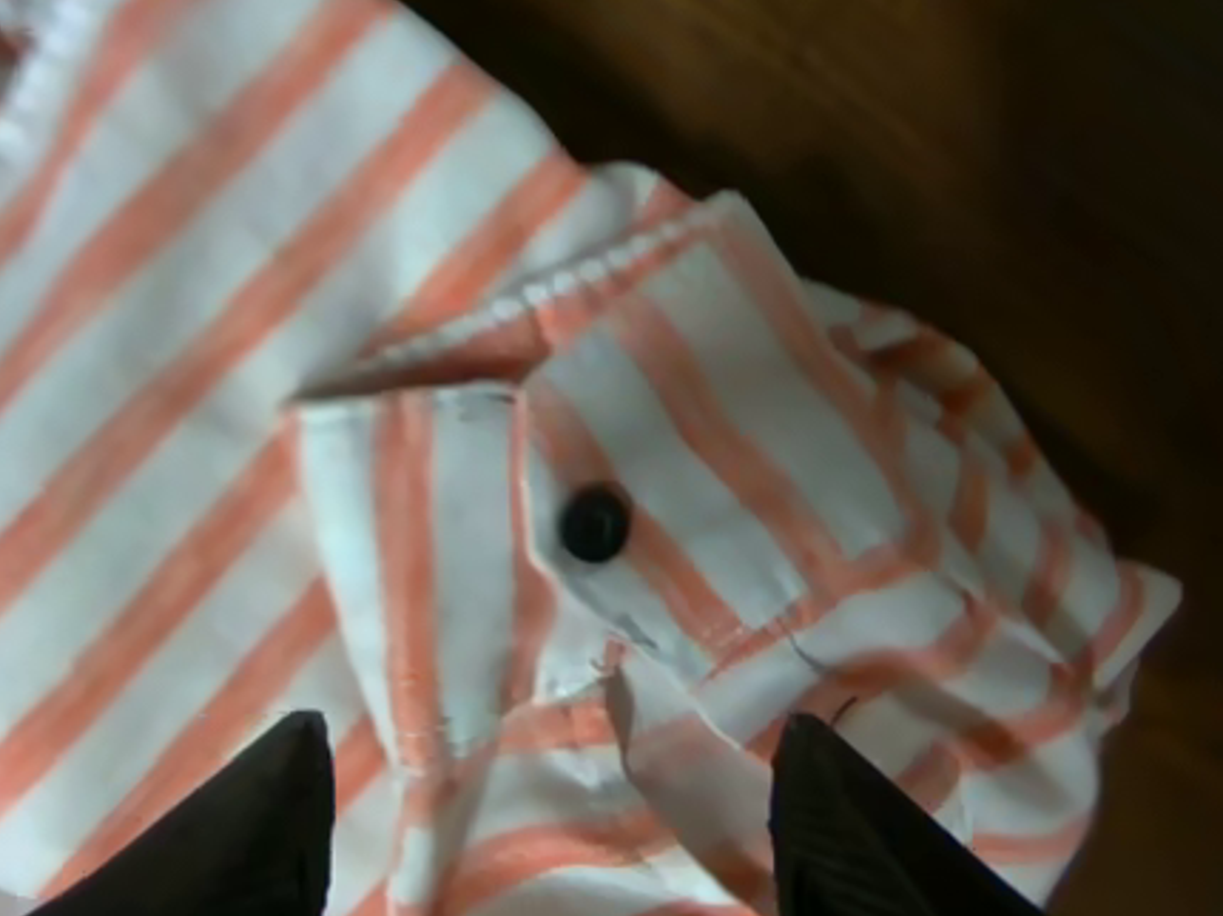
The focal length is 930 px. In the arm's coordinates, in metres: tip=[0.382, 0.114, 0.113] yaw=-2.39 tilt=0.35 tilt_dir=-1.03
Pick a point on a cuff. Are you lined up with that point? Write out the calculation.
Cuff: pixel (721, 368)
Where the gripper would land: (527, 613)
Error right in the picture: about 0.034 m
Error up in the picture: about 0.044 m
Picture right, in the arm's axes = (cos(yaw), sin(yaw)) = (cos(-2.39), sin(-2.39)) = (-0.731, -0.683)
Picture up, in the arm's axes = (-sin(yaw), cos(yaw)) = (0.683, -0.731)
Move = error right * picture right + error up * picture up = 0.034 * (-0.731, -0.683) + 0.044 * (0.683, -0.731) = (0.005, -0.055) m
New position = tip + move = (0.382, 0.114) + (0.005, -0.055) = (0.387, 0.059) m
Length of the move = sqrt(0.005^2 + (-0.055)^2) = 0.055 m
Lined up (within 0.02 m)? 0.055 >= 0.02, so no
